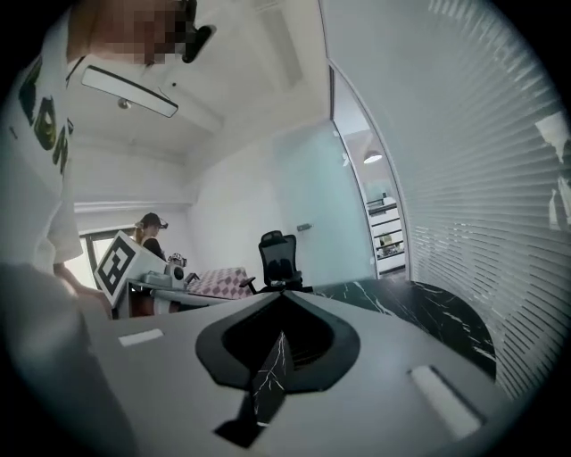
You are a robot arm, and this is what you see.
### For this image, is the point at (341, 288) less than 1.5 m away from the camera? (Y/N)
Y

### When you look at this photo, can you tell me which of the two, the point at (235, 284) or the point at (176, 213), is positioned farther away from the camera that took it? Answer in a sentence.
In this photo, of the point at (235, 284) and the point at (176, 213), the more distant one is the point at (176, 213).

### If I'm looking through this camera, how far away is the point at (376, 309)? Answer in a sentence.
Relative to the camera, the point at (376, 309) sits at a depth of 0.42 m.

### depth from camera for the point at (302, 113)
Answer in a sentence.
The range from the camera to the point at (302, 113) is 1.68 m.

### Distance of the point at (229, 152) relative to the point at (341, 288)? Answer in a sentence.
Measured point to point, the point at (341, 288) and the point at (229, 152) are 2.50 m apart.

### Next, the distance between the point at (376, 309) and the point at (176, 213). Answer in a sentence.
In the real scene, the point at (376, 309) and the point at (176, 213) are separated by 3.23 m, point to point.

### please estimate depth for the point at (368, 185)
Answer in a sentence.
Relative to the camera, the point at (368, 185) sits at a depth of 2.00 m.

